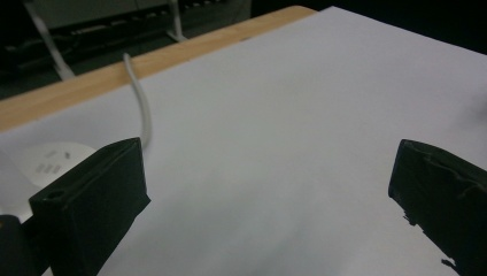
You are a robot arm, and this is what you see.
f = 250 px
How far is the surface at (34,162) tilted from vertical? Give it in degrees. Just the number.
89

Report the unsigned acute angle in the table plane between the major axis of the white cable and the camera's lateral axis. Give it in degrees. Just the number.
66

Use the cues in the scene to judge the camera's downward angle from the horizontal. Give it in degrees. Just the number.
46

